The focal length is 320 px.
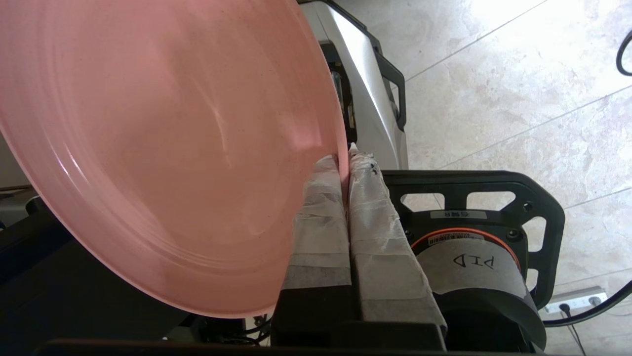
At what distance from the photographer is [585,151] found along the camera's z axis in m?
0.967

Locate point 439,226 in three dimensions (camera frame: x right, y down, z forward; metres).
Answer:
(0.094, 0.037, 0.247)

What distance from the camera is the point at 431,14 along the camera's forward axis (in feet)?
2.899

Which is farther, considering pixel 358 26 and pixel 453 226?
pixel 358 26

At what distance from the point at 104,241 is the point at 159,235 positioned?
0.102 feet

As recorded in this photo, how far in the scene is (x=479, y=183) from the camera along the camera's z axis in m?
0.243

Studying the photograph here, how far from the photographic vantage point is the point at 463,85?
95.2 centimetres

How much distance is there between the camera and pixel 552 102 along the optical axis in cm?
92.1

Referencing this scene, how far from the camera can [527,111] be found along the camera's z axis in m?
0.946

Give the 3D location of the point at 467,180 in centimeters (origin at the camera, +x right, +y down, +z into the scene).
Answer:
(11.4, 0.1, 24.3)

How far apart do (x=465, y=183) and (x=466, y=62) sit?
0.823 metres

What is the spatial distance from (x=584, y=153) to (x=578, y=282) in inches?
21.97

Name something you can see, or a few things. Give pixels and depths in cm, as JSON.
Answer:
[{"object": "tiled floor", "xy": [518, 89], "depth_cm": 92.3}]

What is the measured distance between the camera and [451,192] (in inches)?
9.83

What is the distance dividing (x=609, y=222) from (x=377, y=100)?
3.094 ft

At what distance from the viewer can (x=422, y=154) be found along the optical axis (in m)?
1.091

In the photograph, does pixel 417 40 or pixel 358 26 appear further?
pixel 417 40
